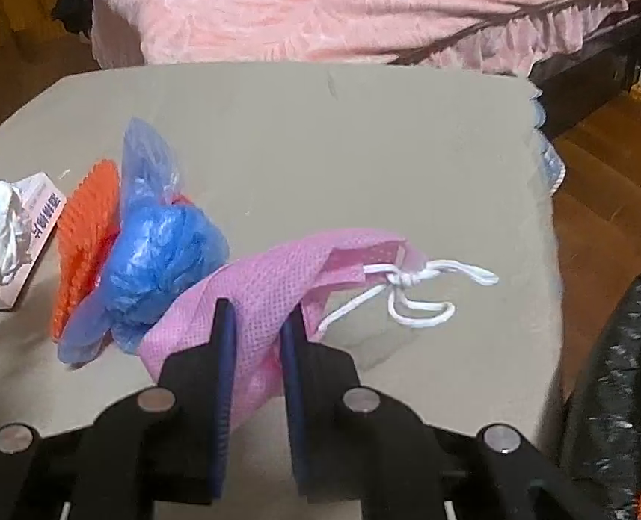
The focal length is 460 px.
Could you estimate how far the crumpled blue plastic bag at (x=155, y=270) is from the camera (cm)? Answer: I'd say 19.2 cm.
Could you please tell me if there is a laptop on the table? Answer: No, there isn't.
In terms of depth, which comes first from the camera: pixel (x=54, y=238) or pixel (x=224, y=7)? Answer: It looks like pixel (x=54, y=238) is nearer.
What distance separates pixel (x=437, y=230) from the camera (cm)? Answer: It's about 27.1 cm away.
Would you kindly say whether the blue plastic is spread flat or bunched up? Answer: The blue plastic is bunched up into a crumpled bundle.
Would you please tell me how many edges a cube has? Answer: A cube has 12 edges.
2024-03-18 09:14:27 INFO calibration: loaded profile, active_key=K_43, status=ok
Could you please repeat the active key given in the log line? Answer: It is K_43.
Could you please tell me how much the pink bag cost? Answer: Sorry, the photo can't tell me that.
